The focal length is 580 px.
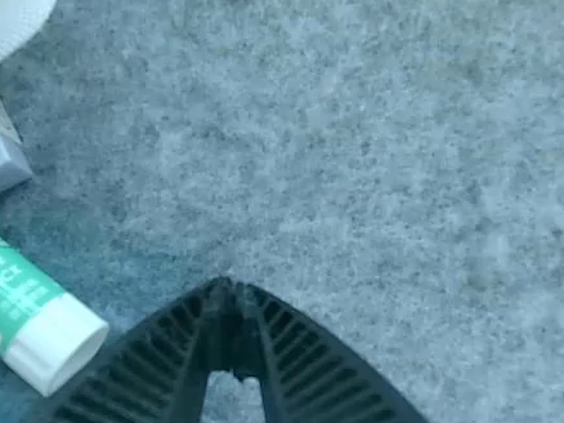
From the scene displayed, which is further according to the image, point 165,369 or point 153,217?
point 153,217

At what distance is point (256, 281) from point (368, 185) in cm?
3.8

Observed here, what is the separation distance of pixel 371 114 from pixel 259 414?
3.15 inches

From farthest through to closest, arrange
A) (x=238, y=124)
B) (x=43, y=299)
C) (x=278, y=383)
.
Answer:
(x=238, y=124)
(x=43, y=299)
(x=278, y=383)

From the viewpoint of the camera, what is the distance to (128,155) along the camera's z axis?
0.15 m

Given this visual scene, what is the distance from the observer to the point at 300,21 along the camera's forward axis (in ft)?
0.51

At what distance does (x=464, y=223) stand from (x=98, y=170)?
0.10 m

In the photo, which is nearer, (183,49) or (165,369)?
(165,369)

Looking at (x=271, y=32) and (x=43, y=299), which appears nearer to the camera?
(x=43, y=299)

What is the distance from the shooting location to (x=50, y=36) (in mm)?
155

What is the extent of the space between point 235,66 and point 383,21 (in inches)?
1.66

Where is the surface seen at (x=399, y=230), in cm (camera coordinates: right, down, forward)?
(3.0, 0.5, 14.7)

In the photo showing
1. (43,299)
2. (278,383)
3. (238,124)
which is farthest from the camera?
(238,124)

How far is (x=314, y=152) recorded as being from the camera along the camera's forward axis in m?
0.15

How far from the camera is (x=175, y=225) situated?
5.81 inches

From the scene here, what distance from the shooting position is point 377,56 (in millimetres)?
154

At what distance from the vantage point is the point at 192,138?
0.495ft

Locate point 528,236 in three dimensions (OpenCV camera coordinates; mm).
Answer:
(62, 6, 147)

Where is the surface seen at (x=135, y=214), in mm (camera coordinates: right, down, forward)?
(-37, 1, 148)

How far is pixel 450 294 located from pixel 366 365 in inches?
2.16

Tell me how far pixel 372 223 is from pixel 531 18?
7.1 centimetres

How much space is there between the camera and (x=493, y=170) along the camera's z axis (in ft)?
0.49

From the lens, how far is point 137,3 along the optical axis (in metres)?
0.16
